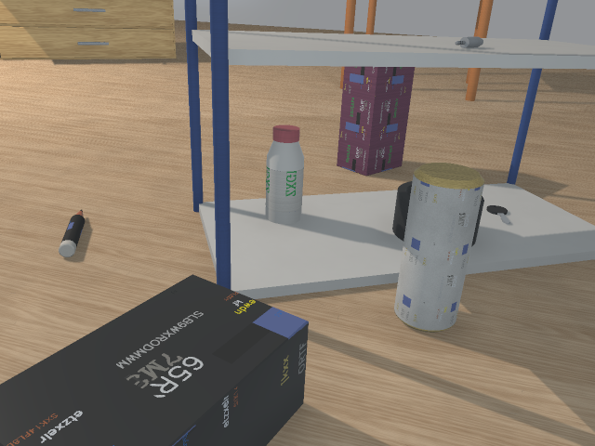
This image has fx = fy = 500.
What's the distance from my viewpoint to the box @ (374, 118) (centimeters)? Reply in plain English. It's roughly 75.7cm from the lens.
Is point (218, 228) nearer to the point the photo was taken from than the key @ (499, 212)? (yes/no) Yes.
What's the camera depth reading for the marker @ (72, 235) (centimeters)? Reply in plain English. Close to 52.3cm.
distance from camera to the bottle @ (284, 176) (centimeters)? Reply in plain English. 55.9cm or so.
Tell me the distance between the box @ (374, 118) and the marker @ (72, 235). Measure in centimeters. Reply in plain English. Approximately 45.4cm.
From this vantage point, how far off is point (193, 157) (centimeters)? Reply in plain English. The depth is 60.3cm.
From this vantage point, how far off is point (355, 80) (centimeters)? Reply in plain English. Approximately 76.0cm.
